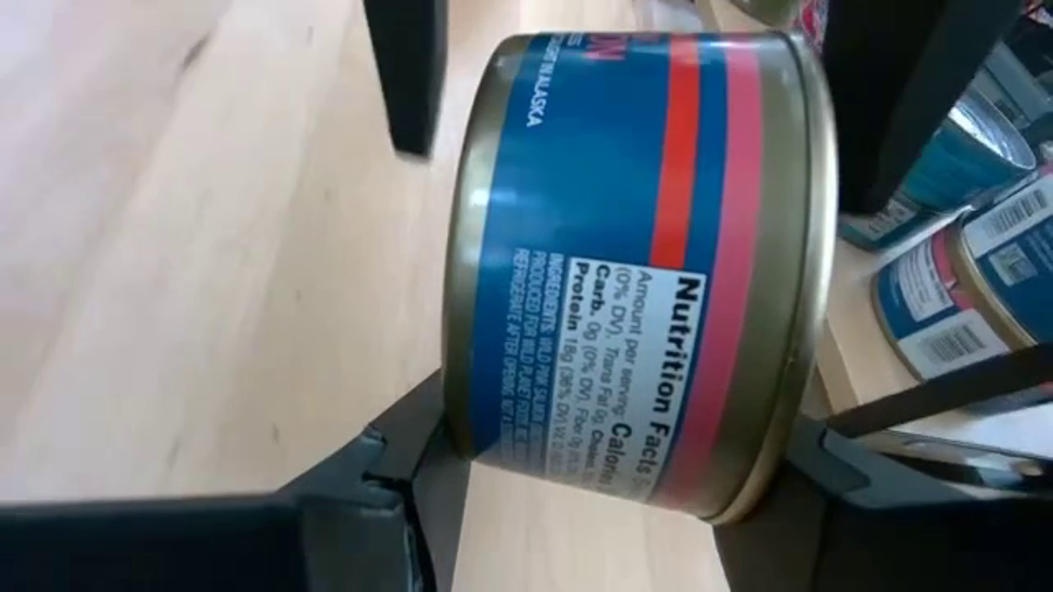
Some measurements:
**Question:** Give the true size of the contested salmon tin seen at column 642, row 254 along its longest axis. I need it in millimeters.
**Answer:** Tip to tip, the contested salmon tin seen at column 642, row 254 measures about 68 millimeters.

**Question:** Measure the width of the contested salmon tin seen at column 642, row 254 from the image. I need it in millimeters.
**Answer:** The contested salmon tin seen at column 642, row 254 measures 47 millimeters across.

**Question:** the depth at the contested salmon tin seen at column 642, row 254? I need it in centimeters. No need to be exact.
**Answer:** The range from the camera to the contested salmon tin seen at column 642, row 254 is 7 centimeters.

